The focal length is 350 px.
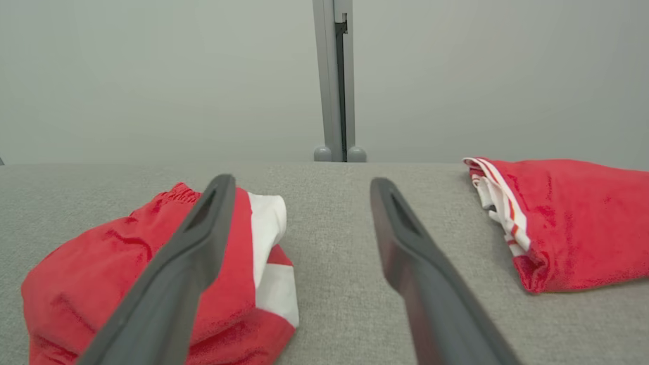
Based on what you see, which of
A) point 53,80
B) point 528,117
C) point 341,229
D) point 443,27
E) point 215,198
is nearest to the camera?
point 215,198

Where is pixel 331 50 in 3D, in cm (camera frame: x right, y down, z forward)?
(1.3, -24.4, 62.4)

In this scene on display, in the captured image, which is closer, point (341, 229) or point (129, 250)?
point (129, 250)

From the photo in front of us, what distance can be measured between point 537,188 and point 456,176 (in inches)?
3.74

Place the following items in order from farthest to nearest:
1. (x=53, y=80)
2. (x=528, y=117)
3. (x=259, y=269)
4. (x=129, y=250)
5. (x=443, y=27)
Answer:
(x=53, y=80) > (x=528, y=117) > (x=443, y=27) > (x=129, y=250) > (x=259, y=269)

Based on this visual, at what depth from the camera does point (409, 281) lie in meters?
0.079

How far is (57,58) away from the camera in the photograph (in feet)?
2.332

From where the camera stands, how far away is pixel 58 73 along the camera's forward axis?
73.2 centimetres

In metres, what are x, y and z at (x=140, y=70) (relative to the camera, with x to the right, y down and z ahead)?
(-0.391, -0.238, 0.697)

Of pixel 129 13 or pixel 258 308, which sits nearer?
pixel 258 308

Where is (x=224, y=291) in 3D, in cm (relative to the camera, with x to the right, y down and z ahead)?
(-5.1, 5.5, 17.5)

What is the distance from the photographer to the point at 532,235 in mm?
246

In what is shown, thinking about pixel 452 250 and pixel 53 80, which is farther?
pixel 53 80

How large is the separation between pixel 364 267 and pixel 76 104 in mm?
839

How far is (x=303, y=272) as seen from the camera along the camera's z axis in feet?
0.862

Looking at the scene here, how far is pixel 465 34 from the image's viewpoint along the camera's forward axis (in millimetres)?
571

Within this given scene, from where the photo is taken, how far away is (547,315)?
8.80 inches

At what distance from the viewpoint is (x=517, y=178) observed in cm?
32.0

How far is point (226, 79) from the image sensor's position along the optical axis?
67.7 cm

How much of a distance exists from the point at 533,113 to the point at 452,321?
674 millimetres

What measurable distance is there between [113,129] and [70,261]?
27.61 inches

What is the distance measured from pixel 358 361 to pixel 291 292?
5.5 centimetres

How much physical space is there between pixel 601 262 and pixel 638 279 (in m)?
0.033
